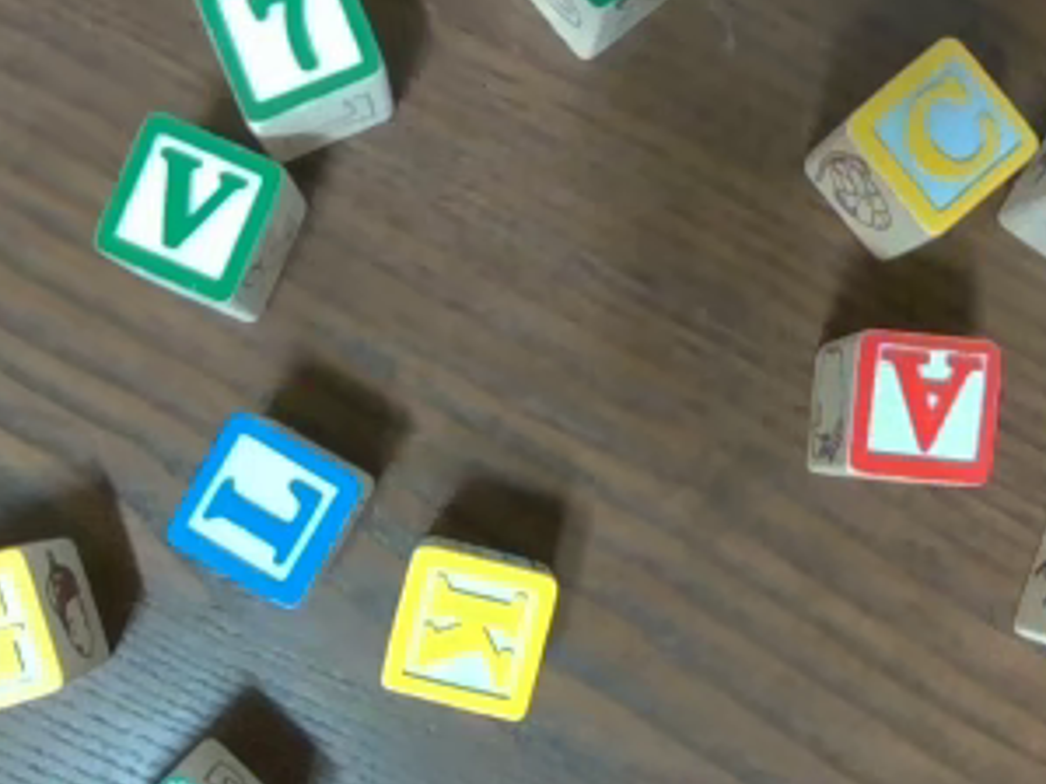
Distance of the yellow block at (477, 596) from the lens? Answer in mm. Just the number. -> 227
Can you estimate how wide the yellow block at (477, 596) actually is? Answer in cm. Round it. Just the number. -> 3
